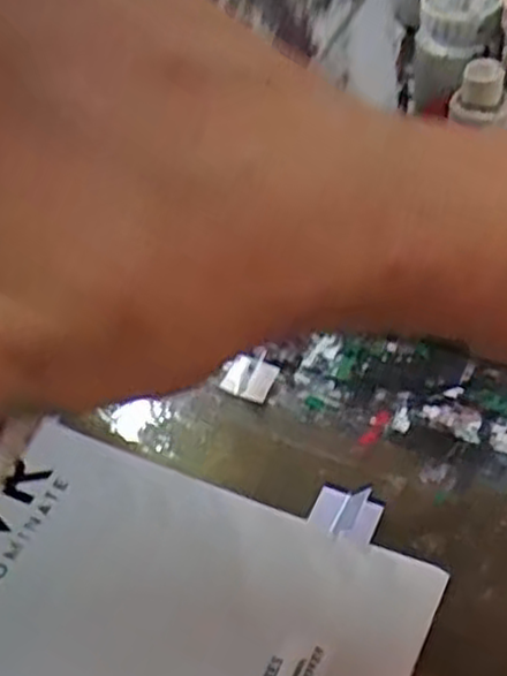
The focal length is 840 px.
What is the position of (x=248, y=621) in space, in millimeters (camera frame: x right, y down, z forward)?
(-3, 159, 457)

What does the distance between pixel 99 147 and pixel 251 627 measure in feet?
1.209

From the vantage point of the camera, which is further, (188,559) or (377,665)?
(188,559)

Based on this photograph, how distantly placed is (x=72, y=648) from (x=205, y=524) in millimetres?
99

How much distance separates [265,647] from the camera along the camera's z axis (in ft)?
1.465

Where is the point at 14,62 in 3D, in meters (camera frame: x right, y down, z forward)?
(-0.037, -0.042, 0.138)

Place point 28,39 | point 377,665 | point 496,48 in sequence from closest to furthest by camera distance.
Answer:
point 28,39, point 377,665, point 496,48

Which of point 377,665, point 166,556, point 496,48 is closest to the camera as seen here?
point 377,665

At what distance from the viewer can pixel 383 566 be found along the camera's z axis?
464 mm

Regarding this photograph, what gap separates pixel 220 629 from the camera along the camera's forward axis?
0.456 metres

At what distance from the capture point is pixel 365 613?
17.67 inches

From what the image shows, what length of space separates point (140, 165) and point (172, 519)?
36.9cm

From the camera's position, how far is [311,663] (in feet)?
1.433

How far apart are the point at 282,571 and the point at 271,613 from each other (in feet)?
0.081

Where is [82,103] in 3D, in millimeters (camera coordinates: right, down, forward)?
(-27, -38, 143)

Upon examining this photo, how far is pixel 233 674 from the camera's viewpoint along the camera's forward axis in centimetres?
44.1

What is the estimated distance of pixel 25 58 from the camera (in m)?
0.139

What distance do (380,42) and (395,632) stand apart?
0.363 metres

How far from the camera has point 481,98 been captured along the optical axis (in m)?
0.585

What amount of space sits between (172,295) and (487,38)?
55.4cm

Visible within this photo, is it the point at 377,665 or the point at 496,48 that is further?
the point at 496,48

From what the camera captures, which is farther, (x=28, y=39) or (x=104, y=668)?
(x=104, y=668)

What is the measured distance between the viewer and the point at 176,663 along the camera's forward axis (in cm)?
44.6
